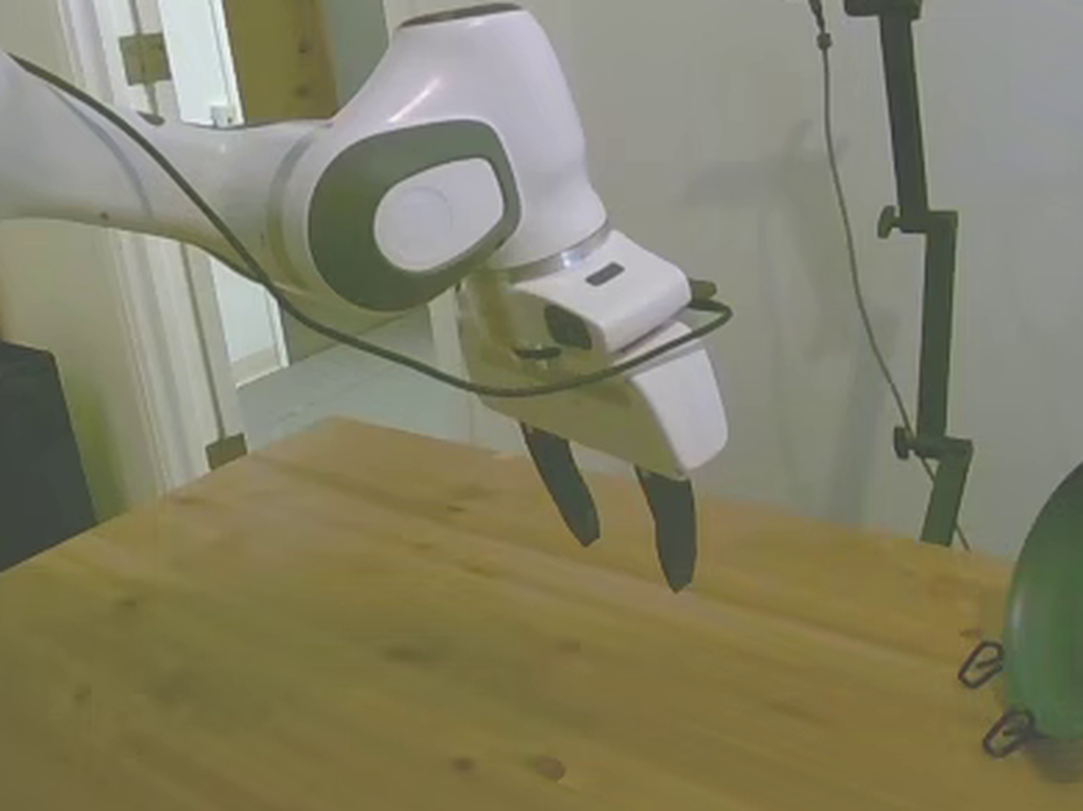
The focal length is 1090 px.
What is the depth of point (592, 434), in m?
0.615
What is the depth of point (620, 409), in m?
0.579
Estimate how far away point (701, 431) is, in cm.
55.7
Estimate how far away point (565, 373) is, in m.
0.614
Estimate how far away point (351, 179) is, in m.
0.495
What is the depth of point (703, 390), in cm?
55.8
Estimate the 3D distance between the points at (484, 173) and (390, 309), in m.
0.079
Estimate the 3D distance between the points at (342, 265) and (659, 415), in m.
0.175
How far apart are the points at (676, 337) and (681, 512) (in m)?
0.120
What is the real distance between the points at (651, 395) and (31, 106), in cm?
31.8
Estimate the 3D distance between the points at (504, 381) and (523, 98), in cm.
20.2
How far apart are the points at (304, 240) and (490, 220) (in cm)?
8.9
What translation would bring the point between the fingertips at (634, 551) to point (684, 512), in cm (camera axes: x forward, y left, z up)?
-6.0, -2.1, 3.6
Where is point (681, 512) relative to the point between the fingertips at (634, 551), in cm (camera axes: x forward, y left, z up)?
-6.1, -1.9, 3.6
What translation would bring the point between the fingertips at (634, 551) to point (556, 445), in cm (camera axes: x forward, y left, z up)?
0.6, 4.8, 6.5
